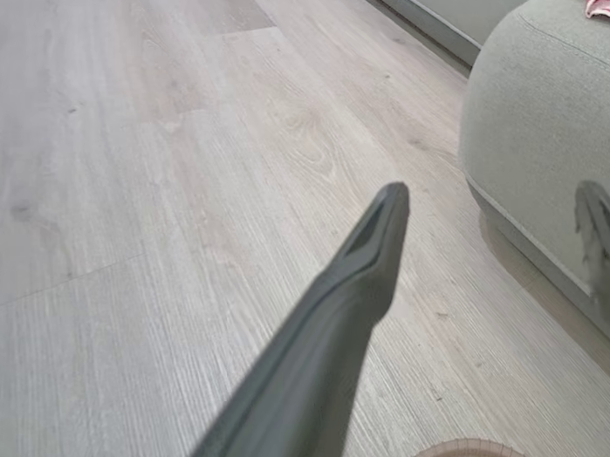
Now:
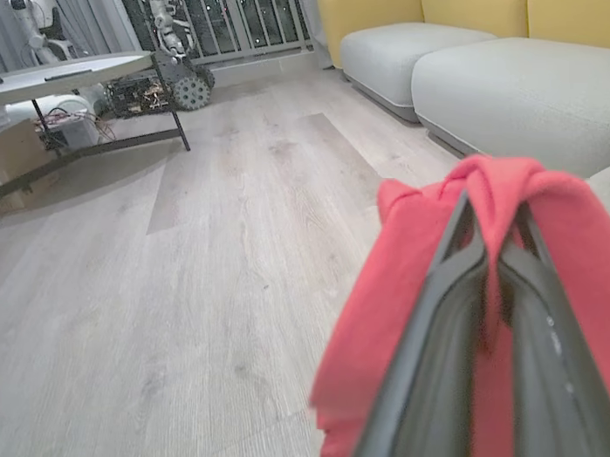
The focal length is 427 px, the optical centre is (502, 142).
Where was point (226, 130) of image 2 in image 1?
out of view
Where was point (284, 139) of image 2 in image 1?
out of view
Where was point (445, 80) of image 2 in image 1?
out of view
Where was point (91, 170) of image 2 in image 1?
out of view
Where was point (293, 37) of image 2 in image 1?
out of view
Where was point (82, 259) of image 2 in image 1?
out of view
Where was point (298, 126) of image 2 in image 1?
out of view
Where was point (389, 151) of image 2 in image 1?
out of view
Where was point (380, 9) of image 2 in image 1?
out of view
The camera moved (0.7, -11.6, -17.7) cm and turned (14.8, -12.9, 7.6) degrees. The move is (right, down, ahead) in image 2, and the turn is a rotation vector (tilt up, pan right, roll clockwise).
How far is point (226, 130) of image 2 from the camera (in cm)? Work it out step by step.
Same point in image 1: out of view, so can't triangulate
Estimated depth: about 222.9 cm
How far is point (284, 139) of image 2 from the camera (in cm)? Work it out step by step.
Same point in image 1: out of view, so can't triangulate
Estimated depth: about 201.8 cm
